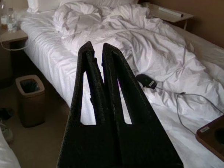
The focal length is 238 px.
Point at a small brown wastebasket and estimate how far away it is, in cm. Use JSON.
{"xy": [30, 99], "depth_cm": 163.1}
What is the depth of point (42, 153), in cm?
158.3
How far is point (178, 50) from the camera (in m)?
1.268
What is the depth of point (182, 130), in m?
0.975
